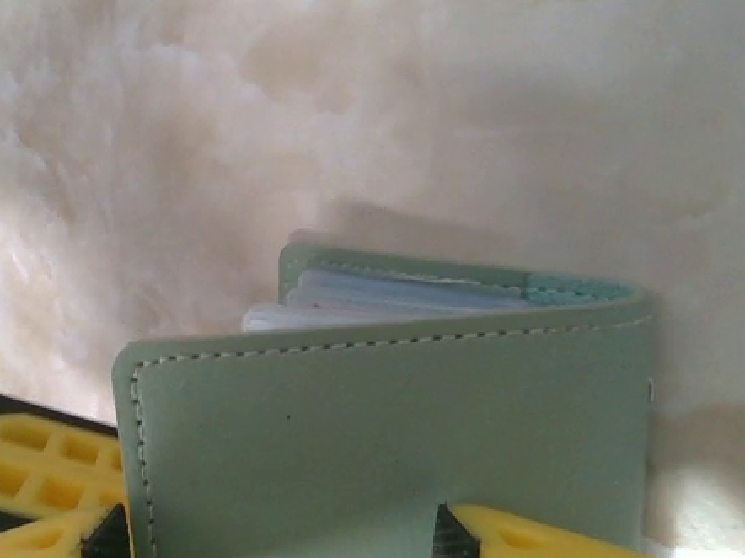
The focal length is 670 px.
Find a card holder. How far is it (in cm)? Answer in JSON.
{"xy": [295, 457], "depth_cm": 9.1}
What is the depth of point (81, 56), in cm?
20.8
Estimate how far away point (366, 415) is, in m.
0.091
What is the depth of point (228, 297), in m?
0.173
